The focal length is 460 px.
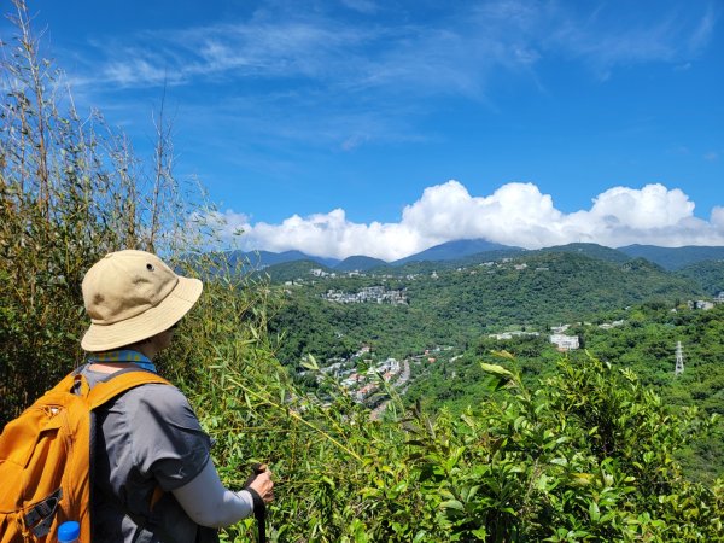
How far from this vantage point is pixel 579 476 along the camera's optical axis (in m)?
1.54

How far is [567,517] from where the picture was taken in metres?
1.63

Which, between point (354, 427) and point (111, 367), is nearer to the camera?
point (111, 367)

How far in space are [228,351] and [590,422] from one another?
2.86 metres

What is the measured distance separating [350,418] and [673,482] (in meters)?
2.46

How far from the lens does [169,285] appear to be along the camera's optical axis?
178cm

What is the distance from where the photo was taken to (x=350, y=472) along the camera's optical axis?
227cm

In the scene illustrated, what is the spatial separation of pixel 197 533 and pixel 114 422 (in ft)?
1.69

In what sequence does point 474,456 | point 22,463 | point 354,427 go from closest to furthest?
point 22,463, point 474,456, point 354,427

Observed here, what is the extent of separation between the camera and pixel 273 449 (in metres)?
2.56

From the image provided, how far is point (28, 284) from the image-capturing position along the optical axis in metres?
3.52

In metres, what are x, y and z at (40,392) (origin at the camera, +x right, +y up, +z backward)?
(-2.50, -0.94, -3.61)

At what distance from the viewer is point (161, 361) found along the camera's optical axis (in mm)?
4180

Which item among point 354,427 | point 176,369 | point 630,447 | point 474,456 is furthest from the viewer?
point 176,369

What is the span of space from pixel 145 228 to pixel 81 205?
79 cm

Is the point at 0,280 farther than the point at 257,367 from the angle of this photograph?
Yes

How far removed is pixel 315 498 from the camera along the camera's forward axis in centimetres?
226

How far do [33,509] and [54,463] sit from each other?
13 centimetres

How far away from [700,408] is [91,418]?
14.1 ft

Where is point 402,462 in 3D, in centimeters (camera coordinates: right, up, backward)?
(18, -84, -203)

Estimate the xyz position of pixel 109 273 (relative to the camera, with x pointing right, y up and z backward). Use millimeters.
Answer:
(-900, -6, -1652)

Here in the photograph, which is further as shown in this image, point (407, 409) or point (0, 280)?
point (0, 280)

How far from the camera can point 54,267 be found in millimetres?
3668
